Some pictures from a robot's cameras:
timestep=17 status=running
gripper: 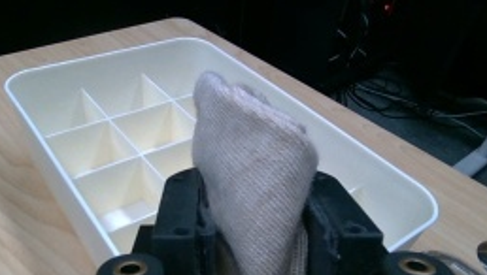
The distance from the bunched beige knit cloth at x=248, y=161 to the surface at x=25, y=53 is 53.3 centimeters.
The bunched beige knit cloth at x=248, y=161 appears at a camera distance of 8.6 centimeters.
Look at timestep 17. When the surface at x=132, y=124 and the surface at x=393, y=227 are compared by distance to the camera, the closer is the surface at x=393, y=227.
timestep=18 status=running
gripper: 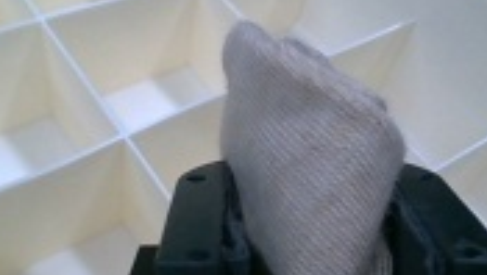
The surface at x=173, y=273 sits 7.1 centimeters from the camera.
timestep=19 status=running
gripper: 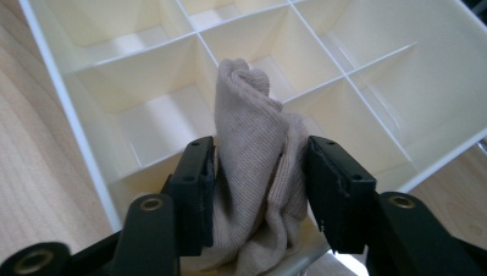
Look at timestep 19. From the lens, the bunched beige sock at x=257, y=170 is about 8.4 centimeters away.
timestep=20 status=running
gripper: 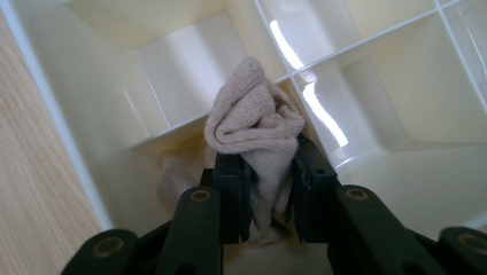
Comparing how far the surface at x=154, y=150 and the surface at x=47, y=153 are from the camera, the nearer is the surface at x=154, y=150.
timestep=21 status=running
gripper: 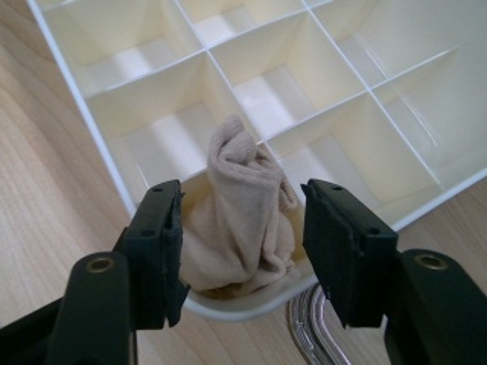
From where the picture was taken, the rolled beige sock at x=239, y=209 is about 12.9 centimeters away.
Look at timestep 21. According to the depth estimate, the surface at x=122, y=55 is 21.2 centimeters from the camera.
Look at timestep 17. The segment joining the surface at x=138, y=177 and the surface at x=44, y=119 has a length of 11.7 centimeters.
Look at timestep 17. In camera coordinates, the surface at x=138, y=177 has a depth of 31.9 centimeters.
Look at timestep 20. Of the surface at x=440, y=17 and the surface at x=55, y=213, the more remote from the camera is the surface at x=55, y=213.
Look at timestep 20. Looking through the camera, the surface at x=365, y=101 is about 14.0 centimeters away.
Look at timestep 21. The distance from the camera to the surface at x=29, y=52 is 20.6 centimeters.
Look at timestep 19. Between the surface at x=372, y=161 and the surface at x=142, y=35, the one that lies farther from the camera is the surface at x=142, y=35.
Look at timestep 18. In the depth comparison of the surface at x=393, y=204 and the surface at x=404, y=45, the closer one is the surface at x=393, y=204.
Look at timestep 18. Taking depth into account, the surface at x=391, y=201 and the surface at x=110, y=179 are 11.8 centimeters apart.
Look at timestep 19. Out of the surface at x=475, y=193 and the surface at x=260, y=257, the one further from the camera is the surface at x=475, y=193.
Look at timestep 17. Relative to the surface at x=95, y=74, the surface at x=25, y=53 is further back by 14.4 centimeters.
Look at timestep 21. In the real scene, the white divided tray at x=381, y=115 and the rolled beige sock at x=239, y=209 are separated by 9.5 centimeters, point to point.
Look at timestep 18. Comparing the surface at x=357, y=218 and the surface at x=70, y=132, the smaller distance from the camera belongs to the surface at x=357, y=218.
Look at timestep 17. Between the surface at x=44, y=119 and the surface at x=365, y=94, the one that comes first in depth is the surface at x=44, y=119.
